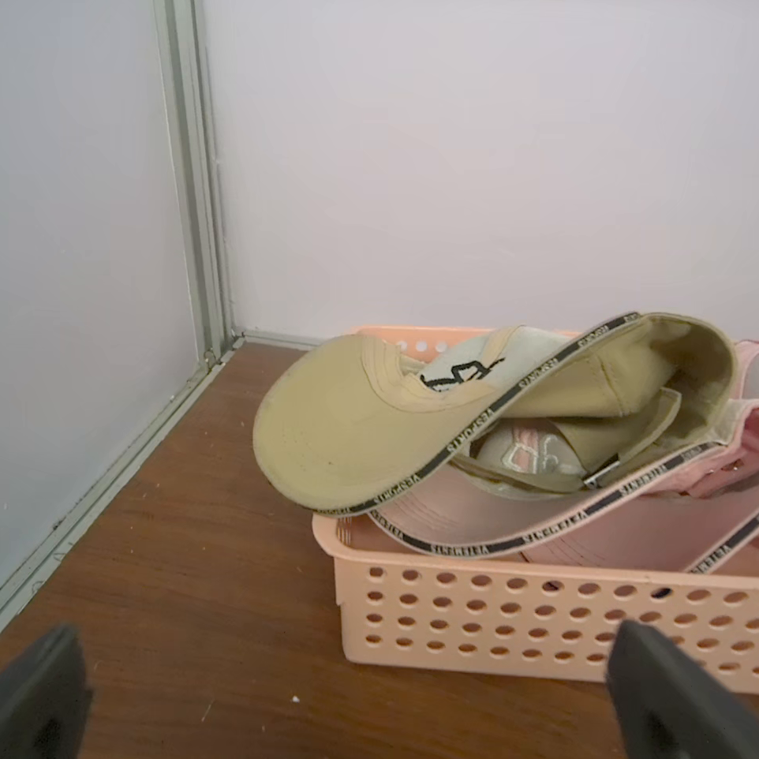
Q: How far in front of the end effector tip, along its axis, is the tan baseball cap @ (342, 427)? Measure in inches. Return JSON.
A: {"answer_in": 6.5}
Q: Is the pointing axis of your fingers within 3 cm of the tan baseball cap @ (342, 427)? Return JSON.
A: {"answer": false}
